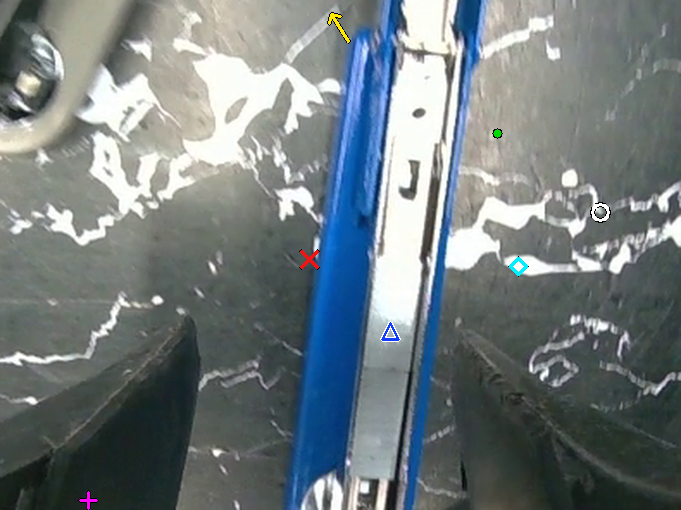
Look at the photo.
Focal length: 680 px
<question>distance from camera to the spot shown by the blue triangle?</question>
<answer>0.163 metres, roughly.</answer>
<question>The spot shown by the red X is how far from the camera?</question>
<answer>0.188 metres or so.</answer>
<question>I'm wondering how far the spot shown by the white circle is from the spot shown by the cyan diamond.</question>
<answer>Roughly 0.028 metres in a straight line.</answer>
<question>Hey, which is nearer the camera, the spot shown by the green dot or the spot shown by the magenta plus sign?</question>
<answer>It looks like the spot shown by the magenta plus sign is nearer.</answer>
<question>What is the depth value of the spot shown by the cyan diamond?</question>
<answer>The spot shown by the cyan diamond sits about 0.194 metres away.</answer>
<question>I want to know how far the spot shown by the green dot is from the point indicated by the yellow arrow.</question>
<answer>Around 0.055 metres.</answer>
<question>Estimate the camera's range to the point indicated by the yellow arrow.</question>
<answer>I'd estimate 0.179 metres.</answer>
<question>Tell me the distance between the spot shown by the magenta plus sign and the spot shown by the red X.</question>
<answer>Around 0.111 metres, point to point.</answer>
